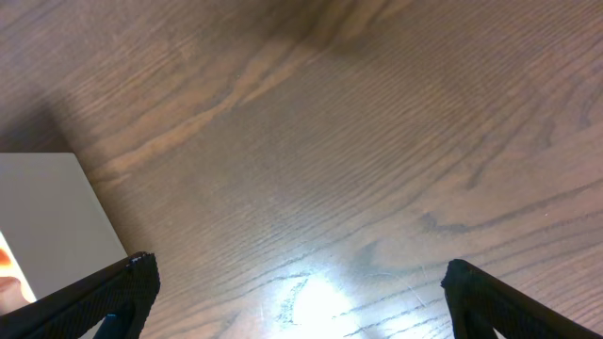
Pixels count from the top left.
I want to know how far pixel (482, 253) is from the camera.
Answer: 28.6 centimetres
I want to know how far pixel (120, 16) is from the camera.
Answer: 31.7 centimetres
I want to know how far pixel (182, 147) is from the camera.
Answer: 31.6 centimetres
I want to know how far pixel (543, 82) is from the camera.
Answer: 27.4 centimetres
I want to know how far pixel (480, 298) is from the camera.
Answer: 7.9 centimetres
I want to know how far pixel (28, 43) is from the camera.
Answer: 33.0 centimetres
